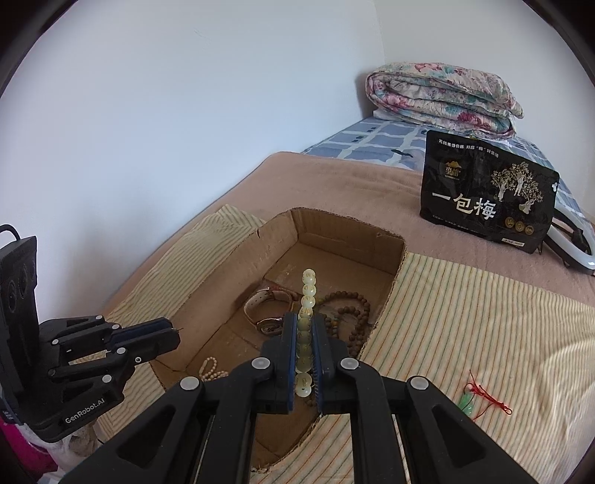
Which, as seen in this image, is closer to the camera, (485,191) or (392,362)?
(392,362)

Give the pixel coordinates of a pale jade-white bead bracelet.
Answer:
[308,298]

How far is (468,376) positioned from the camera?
6.35 inches

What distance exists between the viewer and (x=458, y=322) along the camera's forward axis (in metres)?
0.206

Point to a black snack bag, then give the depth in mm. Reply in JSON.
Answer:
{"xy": [487, 194], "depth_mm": 245}

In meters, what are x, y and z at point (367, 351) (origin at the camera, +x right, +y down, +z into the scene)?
(0.069, 0.093, 0.212)

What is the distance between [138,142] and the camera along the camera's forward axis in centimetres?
31.6

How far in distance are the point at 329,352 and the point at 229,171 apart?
1.767 feet

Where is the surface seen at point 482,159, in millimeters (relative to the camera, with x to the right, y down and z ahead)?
(261, -142, 224)

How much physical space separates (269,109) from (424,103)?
71.0 centimetres

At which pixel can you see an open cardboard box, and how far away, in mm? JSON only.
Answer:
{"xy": [238, 261], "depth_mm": 270}

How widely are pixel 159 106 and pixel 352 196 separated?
1.421 feet

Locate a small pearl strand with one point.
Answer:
(212, 369)

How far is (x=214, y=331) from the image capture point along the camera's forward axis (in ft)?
0.832

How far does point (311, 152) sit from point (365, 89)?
529mm

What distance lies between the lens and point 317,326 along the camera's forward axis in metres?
0.107

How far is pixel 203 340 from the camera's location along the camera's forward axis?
0.244 metres

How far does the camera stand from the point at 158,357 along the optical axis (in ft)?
0.621

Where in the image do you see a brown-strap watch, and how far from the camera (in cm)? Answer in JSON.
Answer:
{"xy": [268, 305], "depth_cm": 27.1}

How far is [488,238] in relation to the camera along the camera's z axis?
0.907 feet

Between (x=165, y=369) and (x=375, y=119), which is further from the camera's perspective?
(x=375, y=119)
